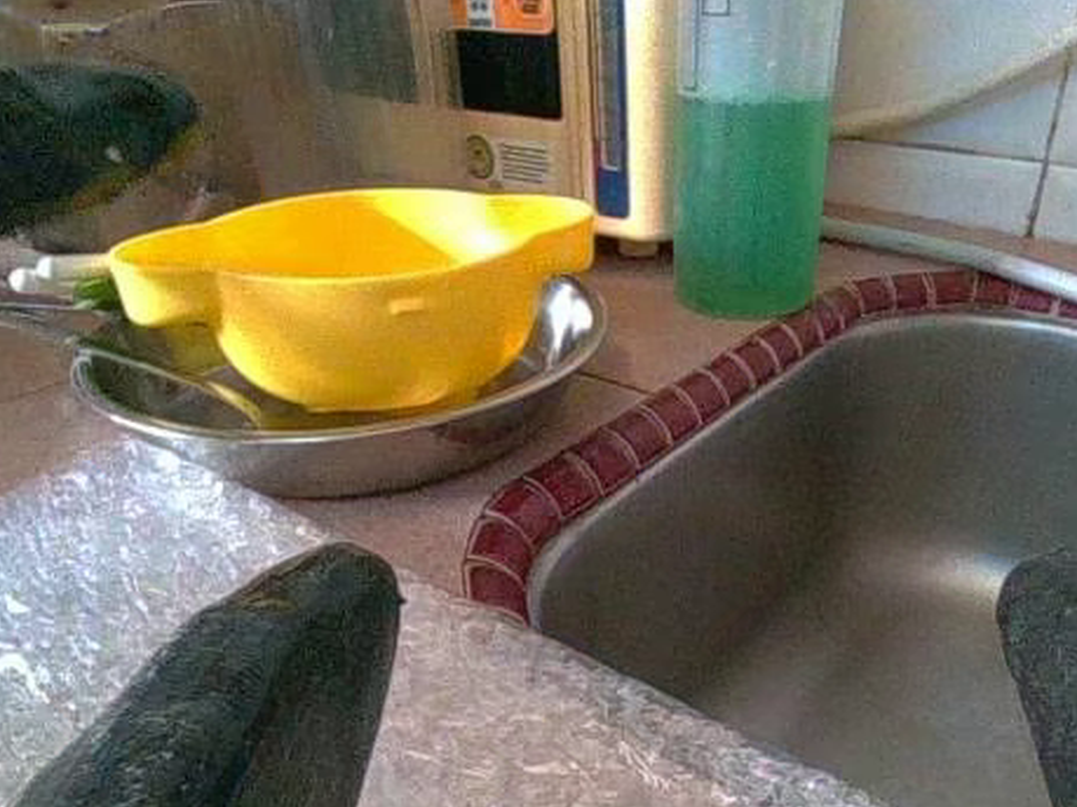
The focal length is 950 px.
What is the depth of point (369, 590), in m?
0.094
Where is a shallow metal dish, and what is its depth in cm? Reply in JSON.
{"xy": [357, 453], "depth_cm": 25.4}
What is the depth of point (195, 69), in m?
0.389
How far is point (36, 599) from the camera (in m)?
0.206
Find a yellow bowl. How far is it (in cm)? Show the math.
Position in the image: (350, 296)
Edges: (123, 300), (536, 300)
Span in the image = 536 − 123 = 413 px
Real span ≈ 11.7 cm
Depth = focal length × real span / span in the image = 950 × 11.7 / 413 = 26.9 cm
